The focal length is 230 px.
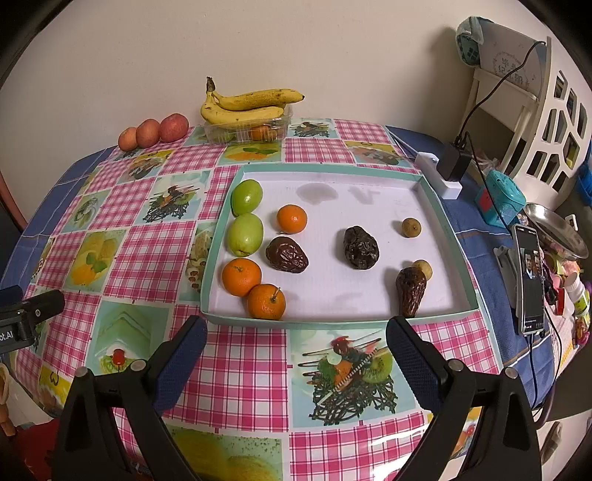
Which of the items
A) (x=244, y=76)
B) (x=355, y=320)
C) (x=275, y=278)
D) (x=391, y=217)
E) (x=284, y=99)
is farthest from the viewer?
(x=244, y=76)

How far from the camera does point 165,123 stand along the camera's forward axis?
41.4cm

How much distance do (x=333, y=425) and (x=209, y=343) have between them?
5.40 inches

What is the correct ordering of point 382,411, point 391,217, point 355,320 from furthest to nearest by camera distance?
point 391,217 > point 355,320 > point 382,411

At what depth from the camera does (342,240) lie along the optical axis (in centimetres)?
26.6

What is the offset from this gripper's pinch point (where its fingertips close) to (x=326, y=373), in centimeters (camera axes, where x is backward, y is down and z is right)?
(-5.2, 6.9, 2.7)

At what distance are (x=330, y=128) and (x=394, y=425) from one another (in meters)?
0.554

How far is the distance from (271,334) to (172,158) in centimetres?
40.1

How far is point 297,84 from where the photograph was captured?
17.24 inches

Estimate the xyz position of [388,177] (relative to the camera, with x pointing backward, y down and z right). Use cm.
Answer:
(-32.0, -12.0, 14.6)

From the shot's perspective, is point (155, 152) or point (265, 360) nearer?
point (265, 360)

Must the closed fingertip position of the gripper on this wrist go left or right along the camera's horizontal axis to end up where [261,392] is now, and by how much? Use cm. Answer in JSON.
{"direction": "left", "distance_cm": 3.1}

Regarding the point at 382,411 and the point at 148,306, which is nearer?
the point at 382,411

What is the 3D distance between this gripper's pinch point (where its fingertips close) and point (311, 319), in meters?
0.089

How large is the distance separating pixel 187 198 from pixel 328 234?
0.225 meters

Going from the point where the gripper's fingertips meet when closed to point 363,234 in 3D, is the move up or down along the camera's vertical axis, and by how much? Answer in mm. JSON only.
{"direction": "up", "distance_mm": 58}

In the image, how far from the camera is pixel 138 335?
0.192 meters

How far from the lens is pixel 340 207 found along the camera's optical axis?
299mm

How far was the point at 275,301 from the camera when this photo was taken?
0.195 m

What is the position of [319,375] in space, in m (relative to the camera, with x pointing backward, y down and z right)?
(-0.180, 0.107, 0.022)

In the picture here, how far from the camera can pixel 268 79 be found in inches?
16.78

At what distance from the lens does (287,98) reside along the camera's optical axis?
0.380m

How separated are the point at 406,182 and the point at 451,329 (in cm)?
23.4

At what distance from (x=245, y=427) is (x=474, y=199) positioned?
1.683 ft

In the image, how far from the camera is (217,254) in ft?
0.767

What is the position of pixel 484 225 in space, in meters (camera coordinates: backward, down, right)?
(-0.295, -0.051, 0.335)

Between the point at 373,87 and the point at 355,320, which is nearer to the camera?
the point at 355,320
